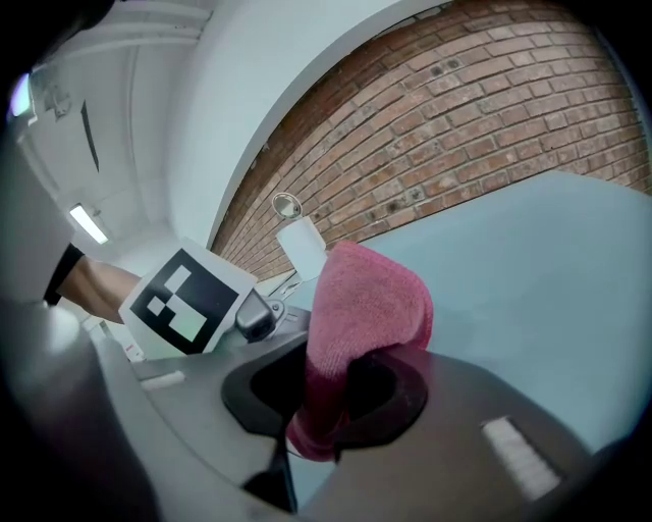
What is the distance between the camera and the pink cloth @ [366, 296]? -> 0.092 metres.
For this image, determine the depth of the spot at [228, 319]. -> 0.088 metres.
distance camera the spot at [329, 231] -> 0.740 metres.
